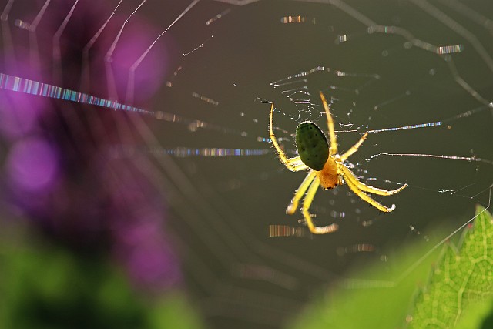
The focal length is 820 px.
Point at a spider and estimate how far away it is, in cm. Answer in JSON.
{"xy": [324, 169], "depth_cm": 7.9}
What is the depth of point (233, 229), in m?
0.118
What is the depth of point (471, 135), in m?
0.089
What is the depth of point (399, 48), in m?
0.103
